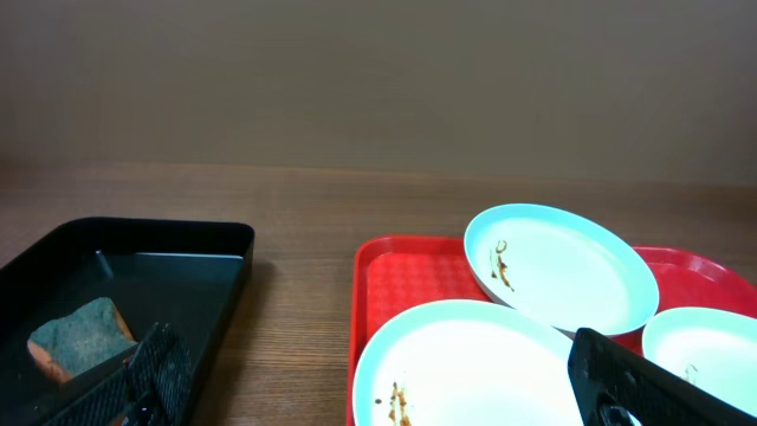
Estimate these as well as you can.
(1) Tell me the sideways distance I'd have to cover to line up with the black tray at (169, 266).
Options: left: 0.206 metres | right: 0.206 metres
Solution: left: 0.206 metres
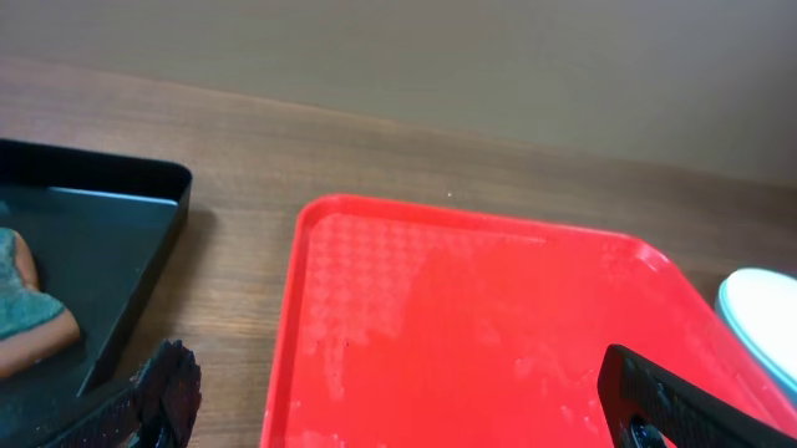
(2) Tell me the sideways distance I'd have to cover to line up with the small black tray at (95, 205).
Options: right: 0.251 metres | left: 0.251 metres
Solution: left: 0.251 metres
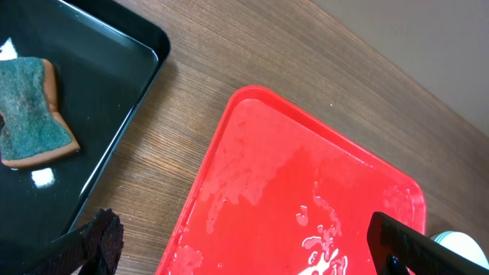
(3) Tell me the sideways distance I'd have to cover to line up with the sponge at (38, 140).
Options: right: 0.176 metres | left: 0.176 metres
Solution: left: 0.176 metres
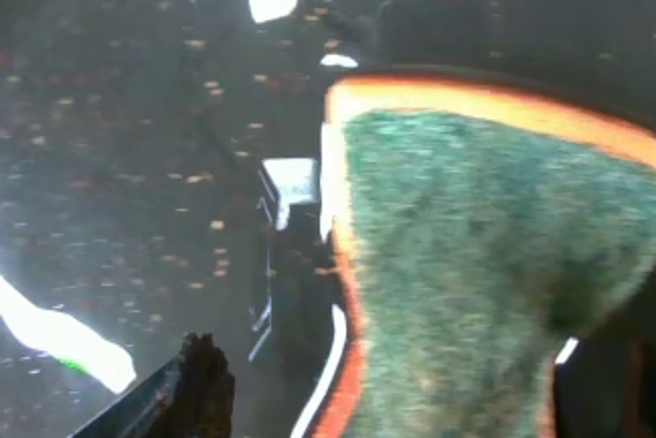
(4) Tell me the sideways distance I'd have to cover to line up with the sponge.
Solution: right: 0.014 metres
